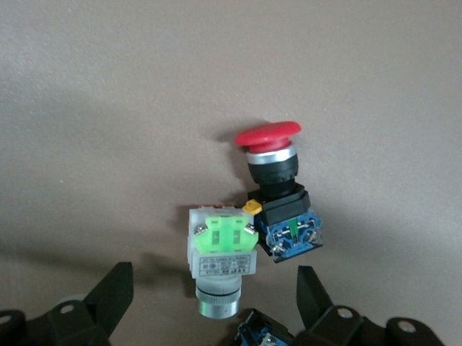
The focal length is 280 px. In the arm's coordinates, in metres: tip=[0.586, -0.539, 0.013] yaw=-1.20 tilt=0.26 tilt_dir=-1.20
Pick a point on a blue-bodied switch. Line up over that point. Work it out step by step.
Blue-bodied switch: at (256, 336)
Going straight down, the gripper lands at: (215, 281)
Error right in the picture ≈ 0.026 m
Error up in the picture ≈ -0.041 m
Picture right, in the arm's axes = (cos(yaw), sin(yaw)) = (cos(-1.20), sin(-1.20)) = (0.362, -0.932)
Picture up, in the arm's axes = (-sin(yaw), cos(yaw)) = (0.932, 0.362)
Move = error right × picture right + error up × picture up = 0.026 × (0.362, -0.932) + (-0.041) × (0.932, 0.362) = (-0.029, -0.039) m
Target = tip + move = (0.586, -0.539) + (-0.029, -0.039) = (0.557, -0.578) m
Length of the move = √((-0.029)² + (-0.039)²) = 0.049 m
Lined up to begin with (within 0.02 m)? 0.049 ≥ 0.02, so no
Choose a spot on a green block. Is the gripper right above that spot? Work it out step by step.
Green block: at (220, 249)
Going straight down, the gripper lands at: (215, 281)
Error right in the picture ≈ 0.001 m
Error up in the picture ≈ 0.023 m
Picture right, in the arm's axes = (cos(yaw), sin(yaw)) = (cos(-1.20), sin(-1.20)) = (0.362, -0.932)
Picture up, in the arm's axes = (-sin(yaw), cos(yaw)) = (0.932, 0.362)
Move = error right × picture right + error up × picture up = 0.001 × (0.362, -0.932) + 0.023 × (0.932, 0.362) = (0.022, 0.007) m
Target = tip + move = (0.586, -0.539) + (0.022, 0.007) = (0.608, -0.532) m
Length of the move = √(0.022² + 0.007²) = 0.023 m
Lined up (within 0.02 m)? 0.023 ≥ 0.02, so no
